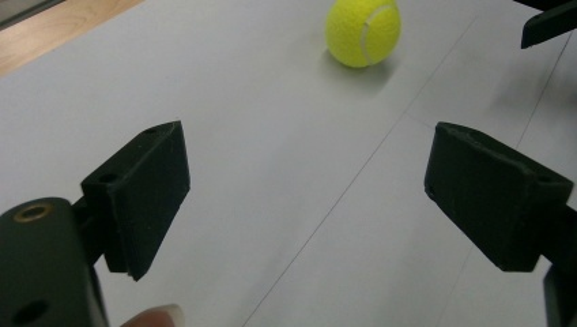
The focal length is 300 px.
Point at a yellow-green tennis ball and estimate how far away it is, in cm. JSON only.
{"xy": [364, 21], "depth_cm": 23.4}
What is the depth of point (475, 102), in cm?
27.3
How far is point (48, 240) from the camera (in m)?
0.057
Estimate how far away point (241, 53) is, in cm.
29.0
